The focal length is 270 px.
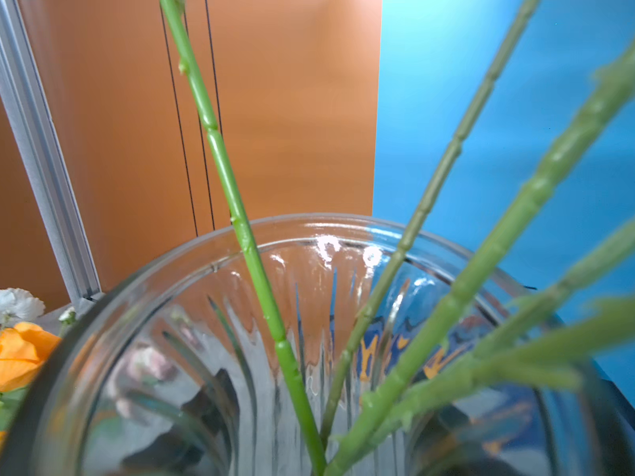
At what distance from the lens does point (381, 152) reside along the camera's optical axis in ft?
0.939

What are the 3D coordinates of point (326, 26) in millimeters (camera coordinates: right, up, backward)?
(9, 203, -270)

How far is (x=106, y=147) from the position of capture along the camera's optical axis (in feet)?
1.480

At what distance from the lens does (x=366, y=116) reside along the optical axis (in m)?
0.281

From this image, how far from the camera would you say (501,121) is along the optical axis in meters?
0.237

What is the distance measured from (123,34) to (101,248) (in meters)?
0.383

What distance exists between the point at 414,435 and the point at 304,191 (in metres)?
0.284

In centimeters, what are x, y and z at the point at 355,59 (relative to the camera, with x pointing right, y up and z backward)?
(3.9, 17.0, -26.9)

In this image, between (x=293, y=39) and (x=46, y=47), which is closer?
(x=293, y=39)

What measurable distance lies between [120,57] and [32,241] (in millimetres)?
387

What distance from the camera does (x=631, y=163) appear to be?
0.210 meters

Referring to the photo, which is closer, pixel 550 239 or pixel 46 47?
pixel 550 239

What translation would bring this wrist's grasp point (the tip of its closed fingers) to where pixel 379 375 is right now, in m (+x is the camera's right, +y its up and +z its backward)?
(0.021, 0.003, 0.000)

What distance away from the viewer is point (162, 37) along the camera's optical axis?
13.60 inches

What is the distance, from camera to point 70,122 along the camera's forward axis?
0.470m

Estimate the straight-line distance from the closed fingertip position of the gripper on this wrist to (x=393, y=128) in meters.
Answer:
0.248

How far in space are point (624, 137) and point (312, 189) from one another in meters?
0.279

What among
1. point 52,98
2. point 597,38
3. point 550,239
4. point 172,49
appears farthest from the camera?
point 52,98

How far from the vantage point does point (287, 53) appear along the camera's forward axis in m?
0.293

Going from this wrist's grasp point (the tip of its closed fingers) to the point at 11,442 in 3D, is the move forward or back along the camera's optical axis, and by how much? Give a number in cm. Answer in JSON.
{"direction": "back", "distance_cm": 4.9}

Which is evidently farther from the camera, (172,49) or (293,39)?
(172,49)

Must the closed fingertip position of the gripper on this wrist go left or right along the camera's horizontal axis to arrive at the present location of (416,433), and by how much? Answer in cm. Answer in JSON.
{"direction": "right", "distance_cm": 2.4}

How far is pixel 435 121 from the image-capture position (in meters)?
0.257

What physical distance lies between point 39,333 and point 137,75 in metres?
0.326

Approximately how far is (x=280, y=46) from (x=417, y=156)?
189mm

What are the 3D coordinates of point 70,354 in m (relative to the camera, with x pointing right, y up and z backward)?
(-0.057, -0.025, -0.062)

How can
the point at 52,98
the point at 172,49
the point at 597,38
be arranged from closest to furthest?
1. the point at 597,38
2. the point at 172,49
3. the point at 52,98
